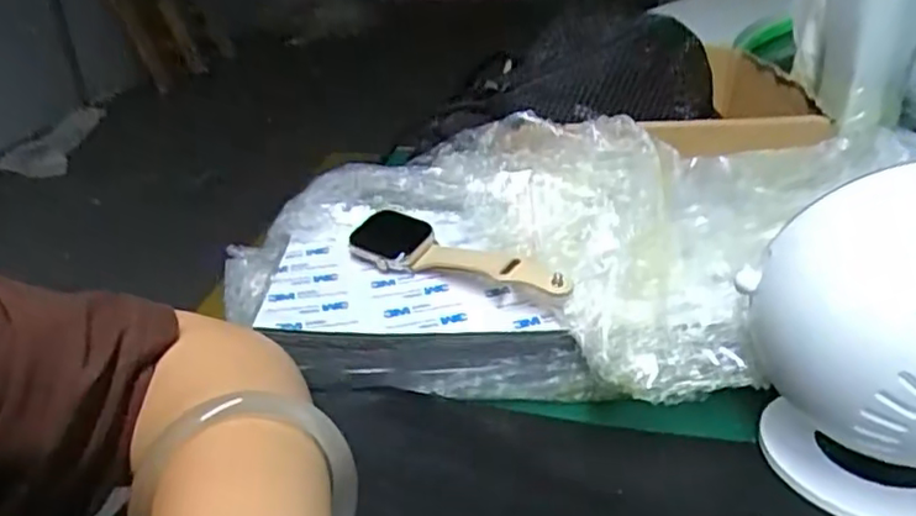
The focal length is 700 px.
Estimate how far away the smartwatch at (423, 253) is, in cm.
35.5
